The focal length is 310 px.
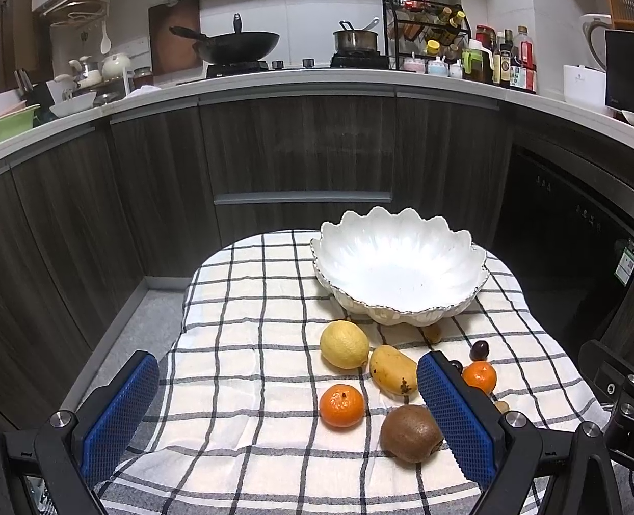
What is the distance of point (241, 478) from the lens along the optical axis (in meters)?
0.244

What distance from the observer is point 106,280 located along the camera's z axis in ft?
3.054

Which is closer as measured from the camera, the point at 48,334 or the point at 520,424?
the point at 520,424

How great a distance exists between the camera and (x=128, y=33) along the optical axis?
3.474 feet

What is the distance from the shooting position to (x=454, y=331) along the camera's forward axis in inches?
16.37

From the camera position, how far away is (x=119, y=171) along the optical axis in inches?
37.06

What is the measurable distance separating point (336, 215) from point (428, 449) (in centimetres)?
85.6

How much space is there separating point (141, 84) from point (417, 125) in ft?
3.996

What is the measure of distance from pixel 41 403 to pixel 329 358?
0.838 metres

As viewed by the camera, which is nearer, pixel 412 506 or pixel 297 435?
pixel 412 506

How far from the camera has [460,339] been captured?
0.403 meters

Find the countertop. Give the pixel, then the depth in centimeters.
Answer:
(291, 75), 77.6 centimeters

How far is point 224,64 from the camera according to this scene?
37.96 inches

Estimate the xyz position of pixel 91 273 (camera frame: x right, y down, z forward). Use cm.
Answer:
(-74.6, 5.0, 84.9)

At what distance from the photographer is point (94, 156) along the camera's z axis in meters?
0.817

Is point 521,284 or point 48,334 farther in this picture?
point 521,284

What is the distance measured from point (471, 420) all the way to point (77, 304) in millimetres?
1060

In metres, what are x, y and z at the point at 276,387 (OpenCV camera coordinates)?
(-0.046, 0.154, 0.346)
